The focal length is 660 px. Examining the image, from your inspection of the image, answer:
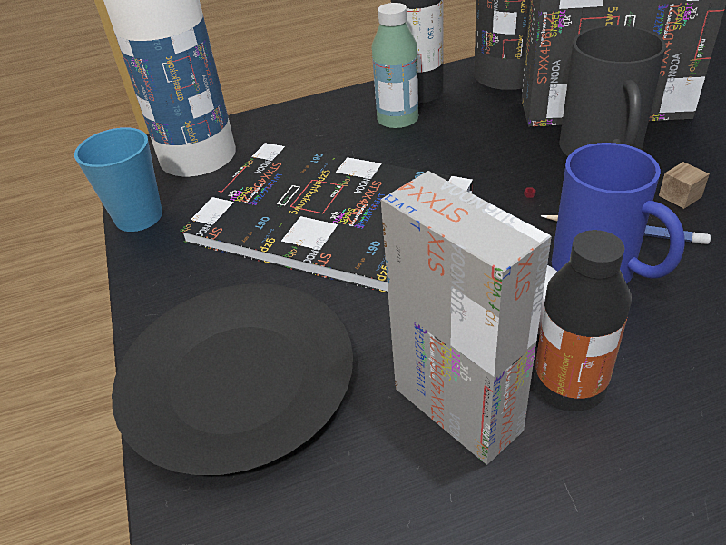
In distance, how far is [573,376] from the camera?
44.6 centimetres

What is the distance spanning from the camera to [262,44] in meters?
2.659

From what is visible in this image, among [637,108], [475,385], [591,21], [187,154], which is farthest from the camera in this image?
[187,154]

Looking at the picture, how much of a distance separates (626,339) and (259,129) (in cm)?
48.7

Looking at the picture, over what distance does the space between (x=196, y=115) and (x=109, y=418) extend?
0.883 metres

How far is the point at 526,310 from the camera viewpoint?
36.6 centimetres

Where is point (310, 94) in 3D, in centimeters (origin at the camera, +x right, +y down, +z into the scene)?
(-18.3, -62.4, 231.9)

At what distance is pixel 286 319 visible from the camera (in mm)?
547

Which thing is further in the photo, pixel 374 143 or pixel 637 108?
pixel 374 143

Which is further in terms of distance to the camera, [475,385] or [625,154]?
[625,154]

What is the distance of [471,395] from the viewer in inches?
16.22

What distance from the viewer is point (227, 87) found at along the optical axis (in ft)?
7.900

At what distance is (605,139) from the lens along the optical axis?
662mm

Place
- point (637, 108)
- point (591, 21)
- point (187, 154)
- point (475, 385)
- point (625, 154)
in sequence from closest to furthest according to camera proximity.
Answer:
1. point (475, 385)
2. point (625, 154)
3. point (637, 108)
4. point (591, 21)
5. point (187, 154)

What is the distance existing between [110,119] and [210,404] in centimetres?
206.1

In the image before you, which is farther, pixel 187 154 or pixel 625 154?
pixel 187 154

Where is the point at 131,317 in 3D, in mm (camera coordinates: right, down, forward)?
(-202, 39, 577)

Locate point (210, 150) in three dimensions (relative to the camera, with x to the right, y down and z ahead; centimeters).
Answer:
(-16.6, -13.3, 72.2)

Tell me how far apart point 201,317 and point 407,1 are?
423mm

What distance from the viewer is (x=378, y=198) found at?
0.651 m

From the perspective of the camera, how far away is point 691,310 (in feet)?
1.740

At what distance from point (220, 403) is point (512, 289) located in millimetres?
255

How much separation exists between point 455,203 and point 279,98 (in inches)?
80.97
